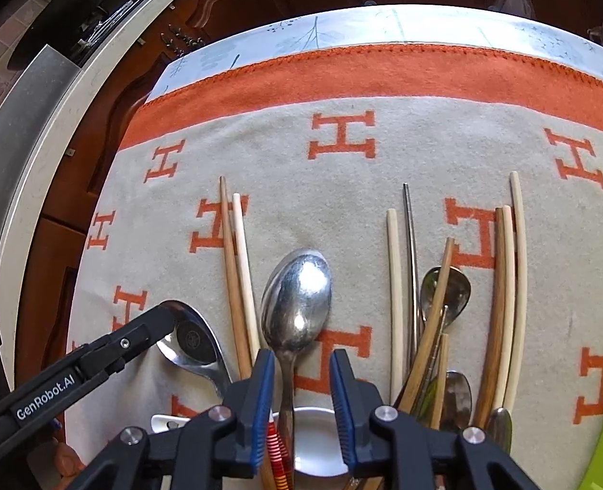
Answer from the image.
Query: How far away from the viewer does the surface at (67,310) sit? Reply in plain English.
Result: The distance between the lens and the surface at (67,310) is 302 millimetres.
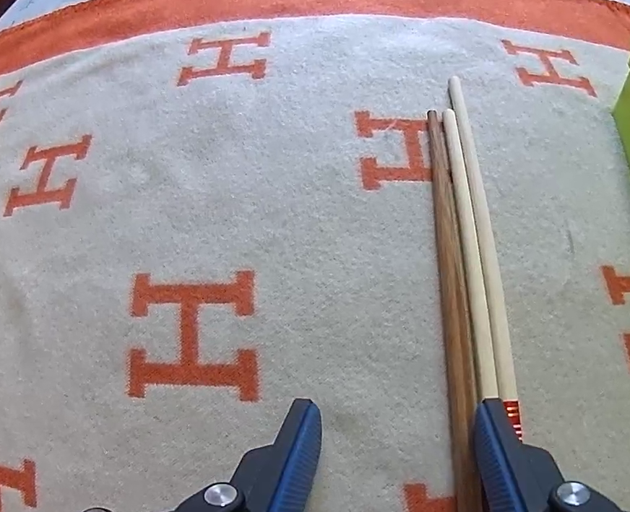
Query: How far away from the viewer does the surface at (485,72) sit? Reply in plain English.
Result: The distance between the lens and the surface at (485,72) is 200 millimetres.
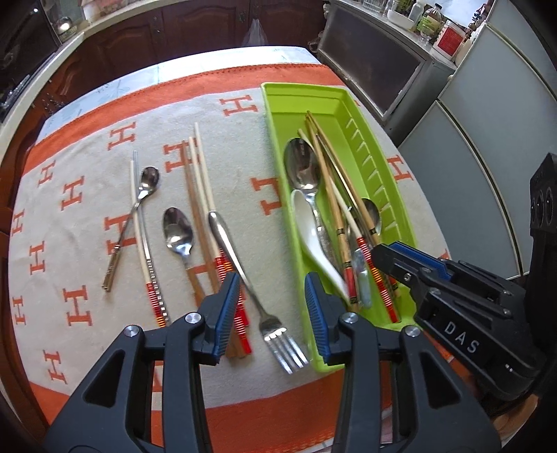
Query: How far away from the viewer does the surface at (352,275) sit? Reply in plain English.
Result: The distance between the lens and the surface at (352,275) is 173 millimetres.
